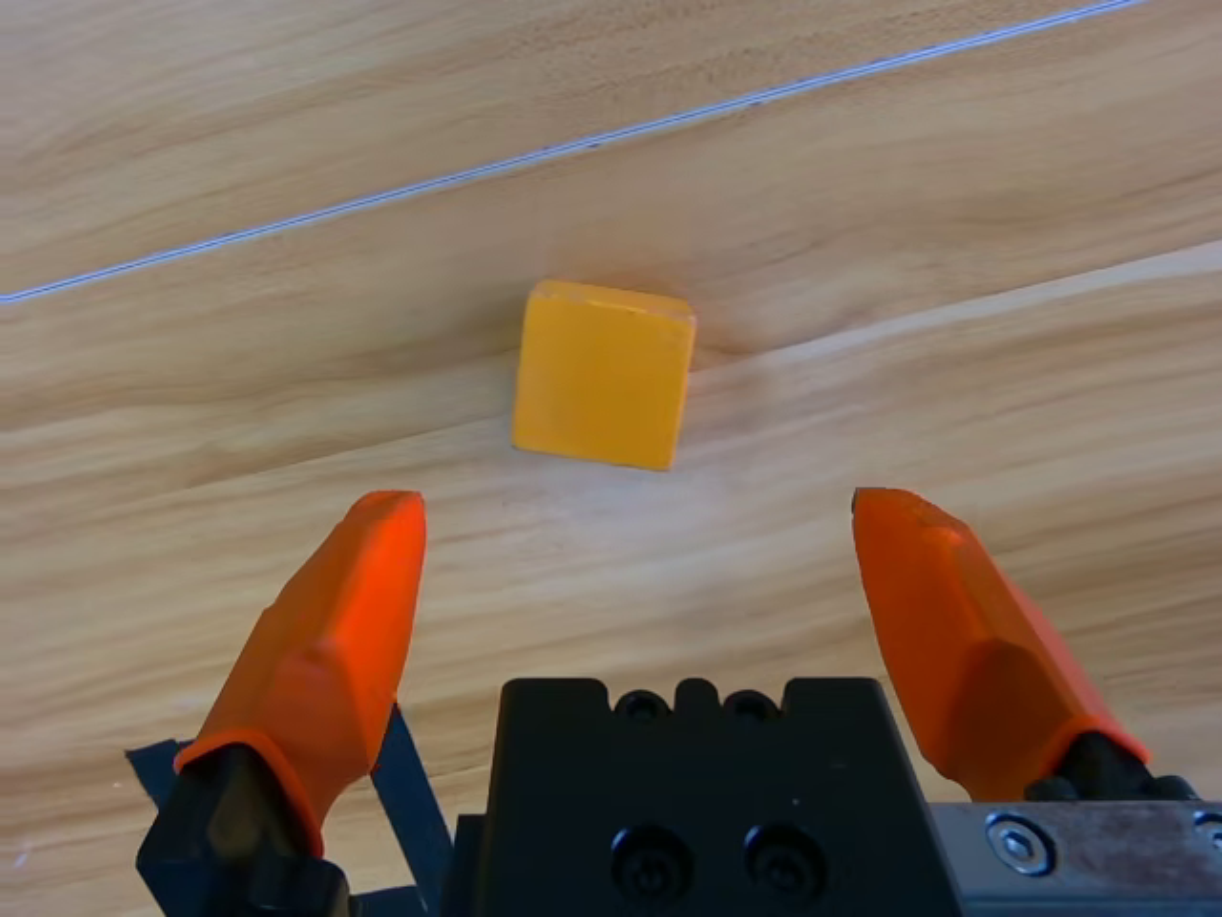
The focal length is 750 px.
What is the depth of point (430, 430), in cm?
22.4
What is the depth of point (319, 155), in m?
0.20
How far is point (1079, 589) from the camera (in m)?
0.24
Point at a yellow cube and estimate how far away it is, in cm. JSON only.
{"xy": [604, 352], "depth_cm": 17.6}
